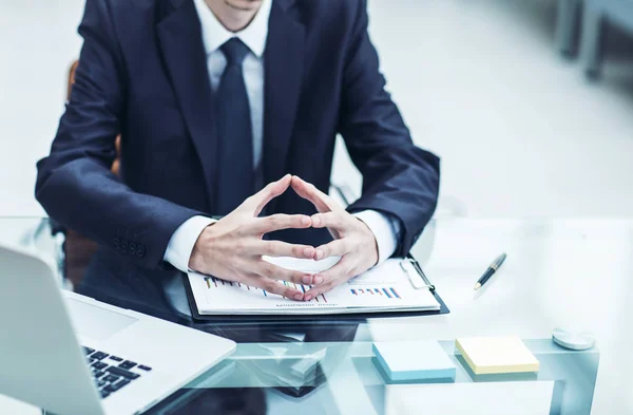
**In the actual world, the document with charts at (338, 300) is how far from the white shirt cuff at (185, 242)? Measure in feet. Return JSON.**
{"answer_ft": 0.7}

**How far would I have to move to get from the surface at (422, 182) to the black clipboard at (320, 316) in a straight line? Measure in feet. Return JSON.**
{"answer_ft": 1.3}

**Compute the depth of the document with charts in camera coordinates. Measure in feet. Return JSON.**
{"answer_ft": 5.6}

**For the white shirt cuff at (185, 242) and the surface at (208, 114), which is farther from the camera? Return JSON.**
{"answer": "surface at (208, 114)"}

